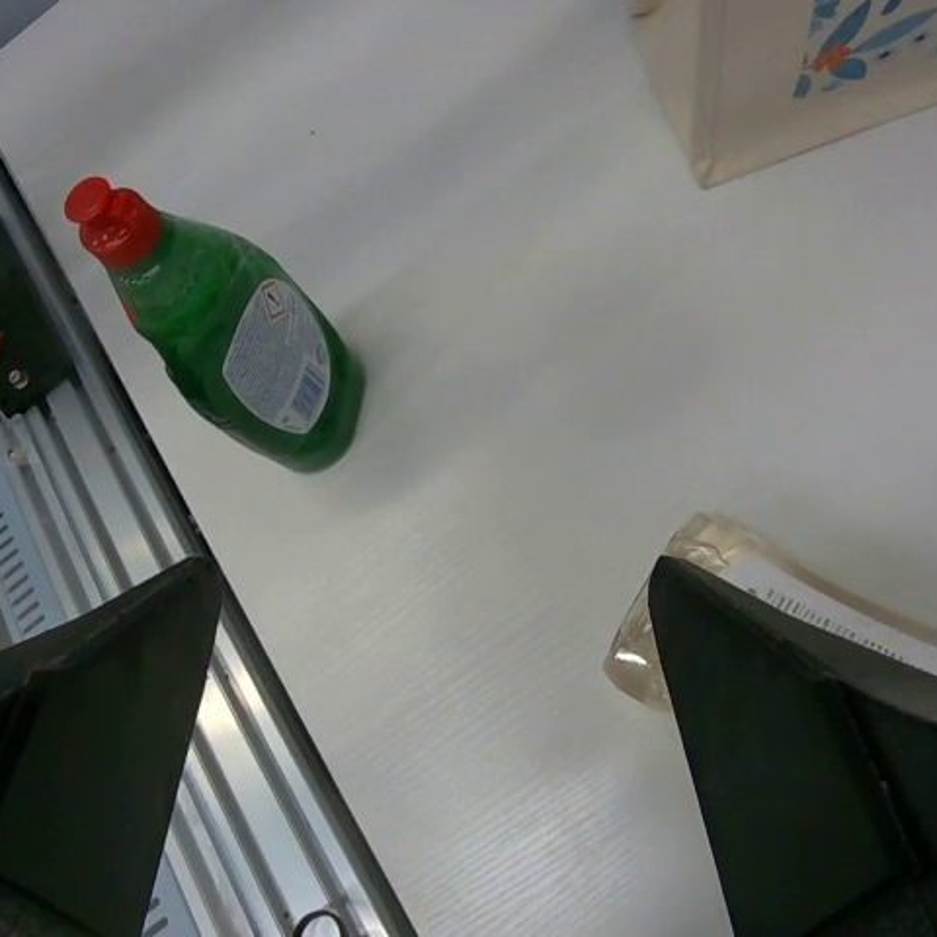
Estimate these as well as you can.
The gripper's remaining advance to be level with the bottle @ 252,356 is 0.20 m.
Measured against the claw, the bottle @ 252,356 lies left.
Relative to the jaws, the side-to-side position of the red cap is 0.12 m to the left.
